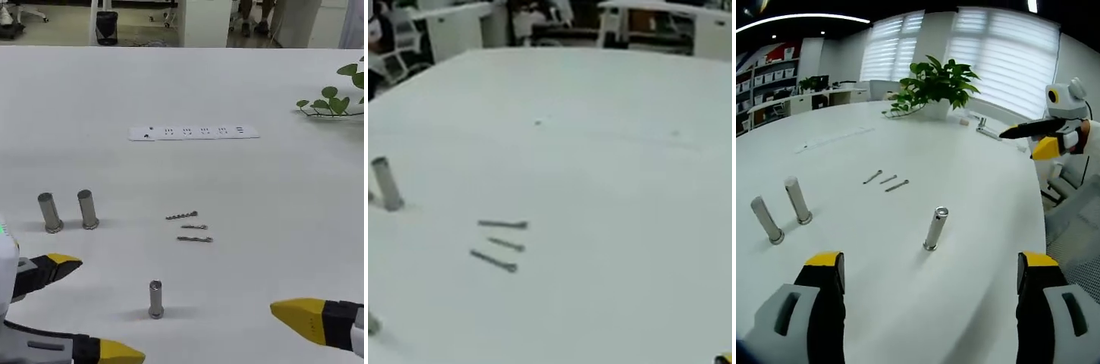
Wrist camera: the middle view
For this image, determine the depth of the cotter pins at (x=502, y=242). Maybe 33.3 centimetres.
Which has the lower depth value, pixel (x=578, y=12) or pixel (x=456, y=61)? Looks like pixel (x=456, y=61).
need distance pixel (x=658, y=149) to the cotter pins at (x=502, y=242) ~26.9 centimetres
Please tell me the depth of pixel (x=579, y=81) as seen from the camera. About 75.1 centimetres.
